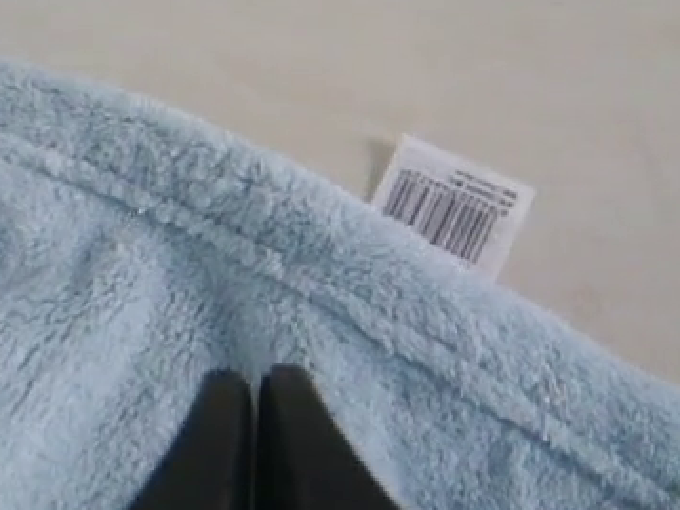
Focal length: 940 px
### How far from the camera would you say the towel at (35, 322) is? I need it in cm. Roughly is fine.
~20 centimetres

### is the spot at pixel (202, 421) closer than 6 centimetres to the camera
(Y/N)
N

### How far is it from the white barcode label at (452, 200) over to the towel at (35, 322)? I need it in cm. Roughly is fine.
~9 centimetres

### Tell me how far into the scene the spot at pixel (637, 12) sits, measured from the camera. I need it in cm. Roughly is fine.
~21 centimetres

